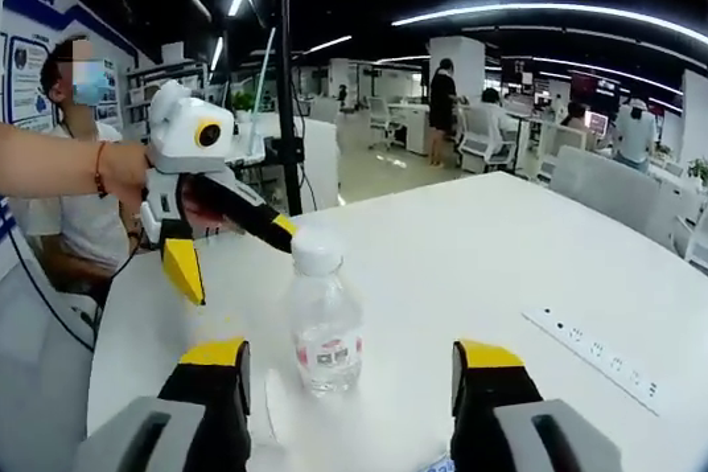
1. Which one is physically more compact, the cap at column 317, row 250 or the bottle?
The cap.
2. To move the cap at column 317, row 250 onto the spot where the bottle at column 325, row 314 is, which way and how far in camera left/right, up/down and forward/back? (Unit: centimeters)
Right 0.3 centimetres, down 4.4 centimetres, forward 1.2 centimetres.
